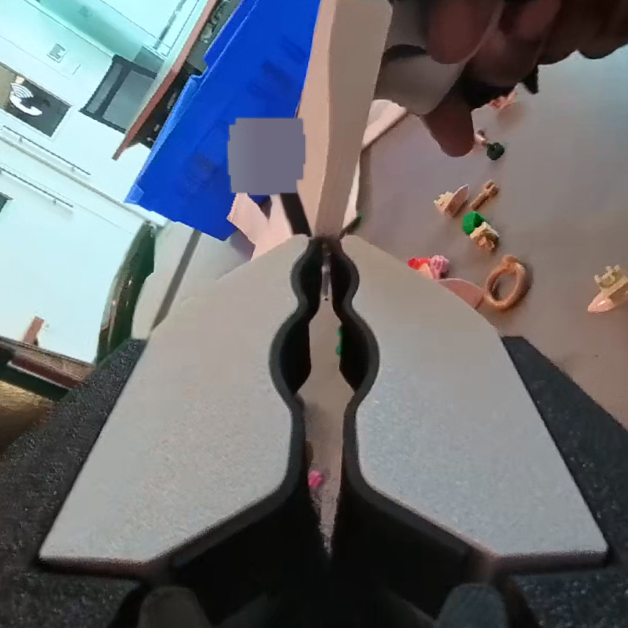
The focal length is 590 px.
Q1. Estimate depth: point (536,301). [inches] Round it.
A1. Roughly 8 inches.

Q2. Does point (229,266) appear closer to the camera than point (626,472) in this picture? Answer yes or no.
A2. No.

Q3. Depth estimate for point (61,440), please. [inches] Round it.
A3. Roughly 3 inches.

Q4. How far would I have to move to get from point (626,472) to point (229,266) in a straight line, in inches? Round it.
A4. Roughly 19 inches.

Q5. How far off is point (61,440) from point (536,301), in inches? Round it.
A5. Roughly 7 inches.

